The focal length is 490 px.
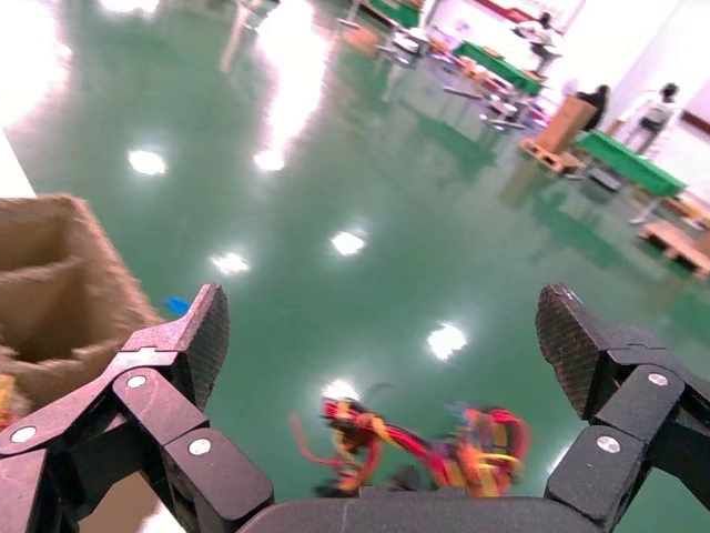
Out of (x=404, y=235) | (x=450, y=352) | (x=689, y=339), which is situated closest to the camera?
(x=450, y=352)

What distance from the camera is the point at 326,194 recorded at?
262.7 centimetres

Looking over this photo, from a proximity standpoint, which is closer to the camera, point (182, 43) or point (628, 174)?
point (182, 43)

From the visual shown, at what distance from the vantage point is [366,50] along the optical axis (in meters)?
5.602

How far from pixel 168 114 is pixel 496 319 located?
1.994m

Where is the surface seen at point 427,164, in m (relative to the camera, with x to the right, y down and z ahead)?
(0.545, -0.763, 3.656)

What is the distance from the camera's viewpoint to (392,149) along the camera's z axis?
140.49 inches

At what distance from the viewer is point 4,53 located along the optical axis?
2.267 meters

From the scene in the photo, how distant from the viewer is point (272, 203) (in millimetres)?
2319

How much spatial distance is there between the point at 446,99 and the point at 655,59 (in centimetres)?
245.3

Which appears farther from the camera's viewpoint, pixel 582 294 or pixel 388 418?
pixel 582 294

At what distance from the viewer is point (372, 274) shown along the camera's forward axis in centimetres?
224.7

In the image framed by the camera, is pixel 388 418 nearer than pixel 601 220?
Yes

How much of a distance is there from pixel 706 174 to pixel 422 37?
12.395ft

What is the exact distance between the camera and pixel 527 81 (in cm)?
569.3

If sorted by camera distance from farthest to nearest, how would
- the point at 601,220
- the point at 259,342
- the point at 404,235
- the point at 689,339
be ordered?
the point at 601,220 → the point at 689,339 → the point at 404,235 → the point at 259,342

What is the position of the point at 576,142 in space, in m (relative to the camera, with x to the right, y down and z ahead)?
(2.368, -1.325, 5.202)

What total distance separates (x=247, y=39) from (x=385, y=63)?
1.958 meters

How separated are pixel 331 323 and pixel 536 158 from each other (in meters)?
4.217

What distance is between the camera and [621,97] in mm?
5837

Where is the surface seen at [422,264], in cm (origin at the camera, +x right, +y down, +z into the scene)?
(34.7, -0.8, 251.8)

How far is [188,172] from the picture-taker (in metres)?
2.207

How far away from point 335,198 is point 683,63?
16.684 feet
